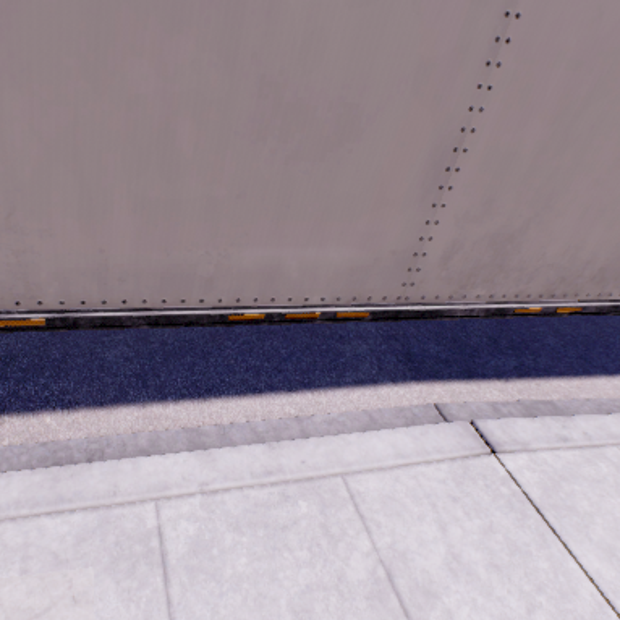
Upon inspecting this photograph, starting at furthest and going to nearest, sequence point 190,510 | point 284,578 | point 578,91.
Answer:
point 578,91 → point 190,510 → point 284,578

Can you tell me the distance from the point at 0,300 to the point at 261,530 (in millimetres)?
2040

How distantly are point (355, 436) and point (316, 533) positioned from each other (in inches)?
34.2

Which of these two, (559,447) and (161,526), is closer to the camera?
(161,526)

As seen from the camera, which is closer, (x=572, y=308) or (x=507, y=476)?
(x=507, y=476)

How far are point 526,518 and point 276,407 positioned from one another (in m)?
1.94

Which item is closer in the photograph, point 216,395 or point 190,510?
point 190,510

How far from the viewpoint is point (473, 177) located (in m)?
3.42

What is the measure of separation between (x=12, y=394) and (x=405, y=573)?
310 cm

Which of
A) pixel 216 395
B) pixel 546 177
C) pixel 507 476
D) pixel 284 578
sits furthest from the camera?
pixel 216 395

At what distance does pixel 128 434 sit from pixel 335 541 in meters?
1.64

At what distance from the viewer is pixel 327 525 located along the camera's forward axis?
3.24m

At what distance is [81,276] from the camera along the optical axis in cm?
285

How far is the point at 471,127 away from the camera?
319cm

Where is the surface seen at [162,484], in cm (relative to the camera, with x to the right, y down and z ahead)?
(-94, 110, 316)

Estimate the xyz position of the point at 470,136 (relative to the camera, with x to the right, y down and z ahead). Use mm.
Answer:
(932, -1033, 3230)

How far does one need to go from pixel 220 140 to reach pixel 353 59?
79 cm

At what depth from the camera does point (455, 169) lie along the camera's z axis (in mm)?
3333

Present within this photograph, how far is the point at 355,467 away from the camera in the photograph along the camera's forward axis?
3638 millimetres

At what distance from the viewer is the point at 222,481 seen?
10.8ft

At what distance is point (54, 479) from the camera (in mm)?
3010

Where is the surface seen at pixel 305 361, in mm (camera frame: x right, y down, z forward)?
(-72, 490, 4917)

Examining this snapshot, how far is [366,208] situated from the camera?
10.7 ft
